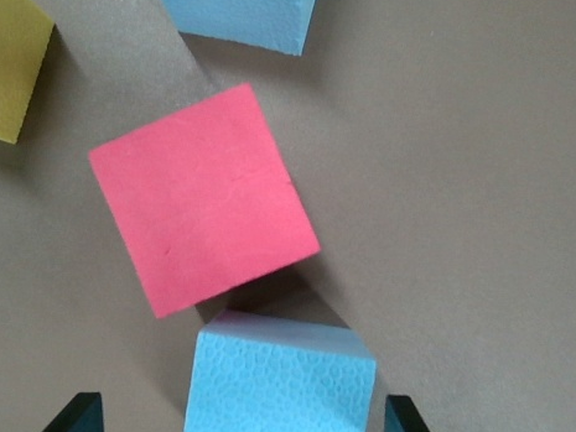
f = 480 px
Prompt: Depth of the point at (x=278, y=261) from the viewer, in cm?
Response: 15.6

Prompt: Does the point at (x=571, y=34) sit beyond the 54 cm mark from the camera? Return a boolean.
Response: false

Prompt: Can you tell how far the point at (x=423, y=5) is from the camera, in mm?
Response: 222

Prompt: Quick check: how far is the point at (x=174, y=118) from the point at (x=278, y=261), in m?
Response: 0.058

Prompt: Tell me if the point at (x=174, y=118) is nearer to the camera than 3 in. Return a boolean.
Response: false

